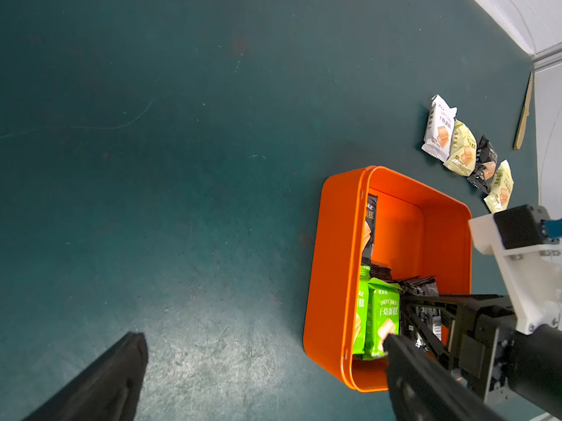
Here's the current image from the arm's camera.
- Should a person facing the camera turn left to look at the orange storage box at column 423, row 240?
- yes
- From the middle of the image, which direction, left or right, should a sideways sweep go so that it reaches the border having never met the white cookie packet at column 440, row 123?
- left
